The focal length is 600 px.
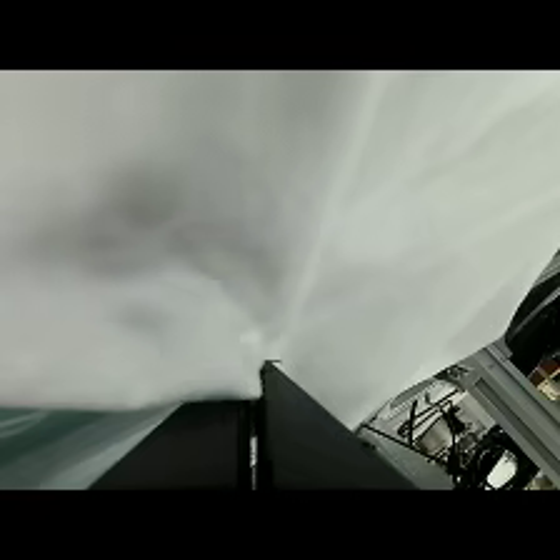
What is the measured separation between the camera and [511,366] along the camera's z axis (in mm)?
329

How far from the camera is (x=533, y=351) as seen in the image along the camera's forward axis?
51.1 centimetres

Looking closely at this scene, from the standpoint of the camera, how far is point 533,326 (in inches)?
20.30

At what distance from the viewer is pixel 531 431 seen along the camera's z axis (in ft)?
1.024

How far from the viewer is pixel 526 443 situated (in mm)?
313

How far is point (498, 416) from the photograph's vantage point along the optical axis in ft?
1.056
